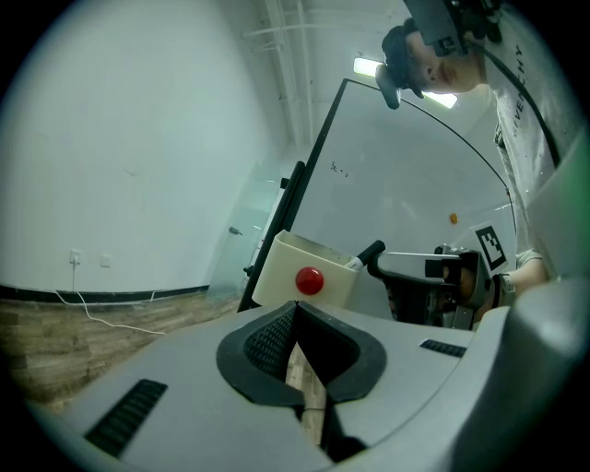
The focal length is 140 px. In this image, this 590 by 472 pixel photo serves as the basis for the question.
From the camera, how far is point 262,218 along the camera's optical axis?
2630 millimetres

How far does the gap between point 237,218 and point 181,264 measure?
1.034 m

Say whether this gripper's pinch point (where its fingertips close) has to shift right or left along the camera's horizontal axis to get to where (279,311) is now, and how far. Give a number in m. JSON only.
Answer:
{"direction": "left", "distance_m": 0.019}

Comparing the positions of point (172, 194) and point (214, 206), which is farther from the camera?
point (214, 206)

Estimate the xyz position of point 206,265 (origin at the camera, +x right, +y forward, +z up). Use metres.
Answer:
(-1.265, 1.772, -0.432)

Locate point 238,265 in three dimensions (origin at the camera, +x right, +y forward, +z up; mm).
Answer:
(-994, 2325, -550)

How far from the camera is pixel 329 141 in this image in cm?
31.9

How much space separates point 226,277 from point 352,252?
2.343m

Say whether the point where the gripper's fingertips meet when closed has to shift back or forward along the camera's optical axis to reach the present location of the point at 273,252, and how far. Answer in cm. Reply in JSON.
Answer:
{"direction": "forward", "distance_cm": 5.5}

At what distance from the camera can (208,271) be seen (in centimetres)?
184.1

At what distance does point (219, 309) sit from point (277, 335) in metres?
2.176

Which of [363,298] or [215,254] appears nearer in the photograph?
[363,298]

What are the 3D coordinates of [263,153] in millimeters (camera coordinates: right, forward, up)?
(-532, 2129, 1378)

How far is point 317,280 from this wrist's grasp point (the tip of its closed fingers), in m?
0.034

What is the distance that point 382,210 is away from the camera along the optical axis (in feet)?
0.919

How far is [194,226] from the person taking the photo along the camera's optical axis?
4.741 feet

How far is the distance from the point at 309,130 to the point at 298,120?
0.301 metres

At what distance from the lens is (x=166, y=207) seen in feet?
3.458

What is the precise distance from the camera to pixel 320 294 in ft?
0.499

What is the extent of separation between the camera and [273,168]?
241.8 cm

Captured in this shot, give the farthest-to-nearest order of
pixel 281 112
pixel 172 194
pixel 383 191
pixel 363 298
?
pixel 281 112 > pixel 172 194 > pixel 383 191 > pixel 363 298

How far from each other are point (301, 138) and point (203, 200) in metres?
2.408

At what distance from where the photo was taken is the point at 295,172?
0.949ft

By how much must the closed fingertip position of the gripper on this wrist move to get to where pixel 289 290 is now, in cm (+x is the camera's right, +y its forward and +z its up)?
(-1.3, 4.3, -1.1)

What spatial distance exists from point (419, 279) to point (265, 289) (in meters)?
0.175

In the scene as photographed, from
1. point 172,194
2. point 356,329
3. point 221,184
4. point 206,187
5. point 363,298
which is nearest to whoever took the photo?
point 356,329

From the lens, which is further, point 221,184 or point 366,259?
point 221,184
